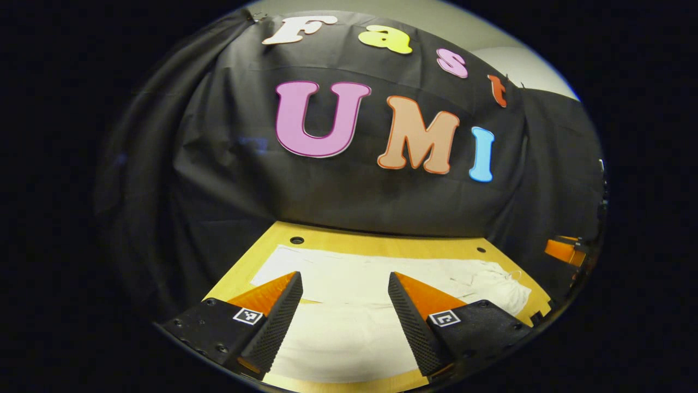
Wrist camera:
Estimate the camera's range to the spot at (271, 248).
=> 0.480 m.
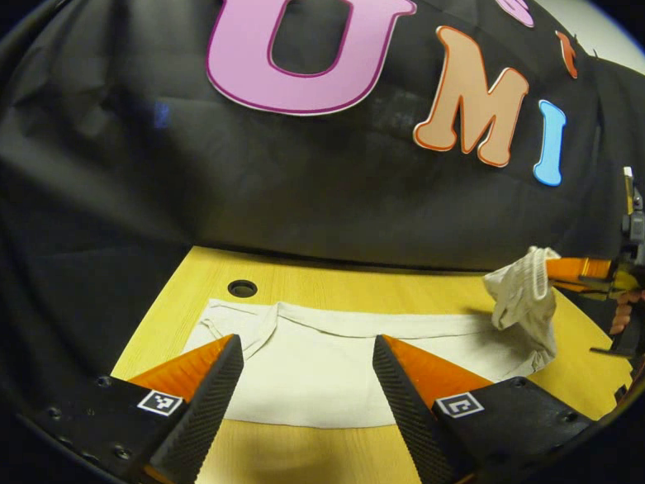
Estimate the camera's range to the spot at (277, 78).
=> 0.322 m.
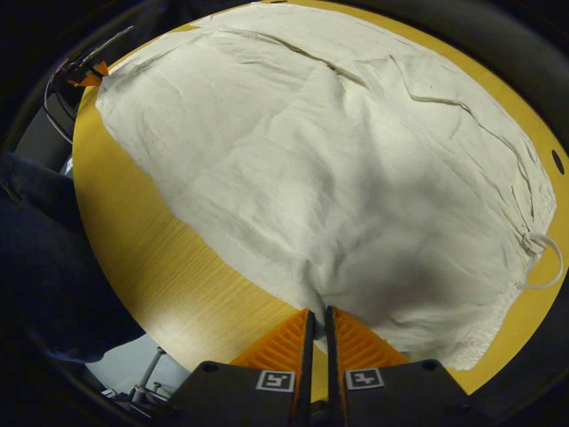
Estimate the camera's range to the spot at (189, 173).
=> 0.157 m.
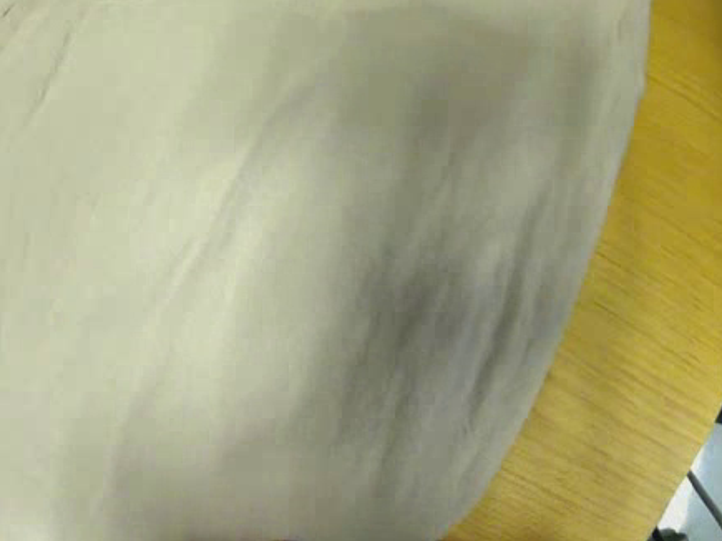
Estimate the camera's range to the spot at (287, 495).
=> 0.121 m.
